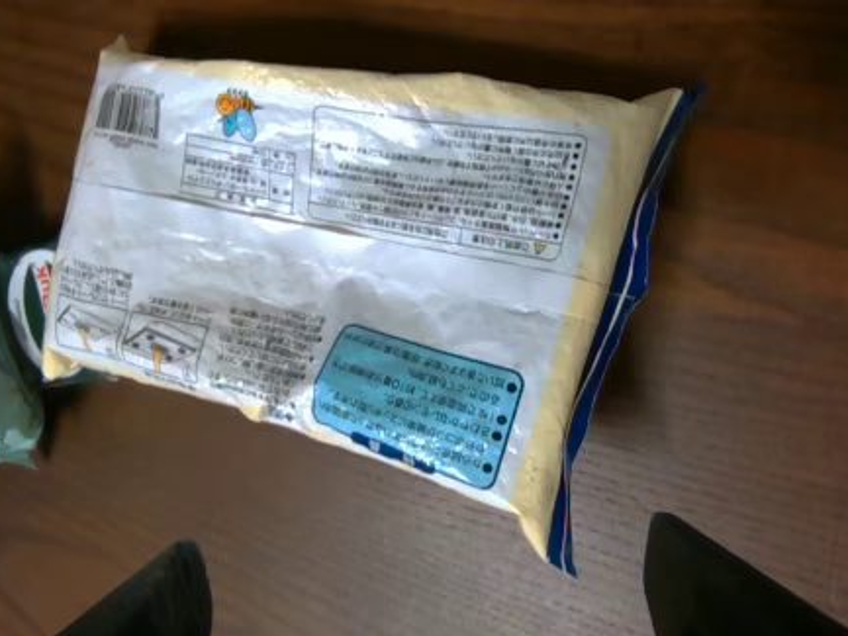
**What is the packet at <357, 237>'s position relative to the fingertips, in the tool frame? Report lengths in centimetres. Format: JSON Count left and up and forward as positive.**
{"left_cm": 1.6, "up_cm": 2.3, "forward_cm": 11.3}

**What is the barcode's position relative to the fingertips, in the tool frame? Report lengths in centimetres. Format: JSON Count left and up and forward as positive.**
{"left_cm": 8.9, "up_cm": 6.0, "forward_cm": 14.1}

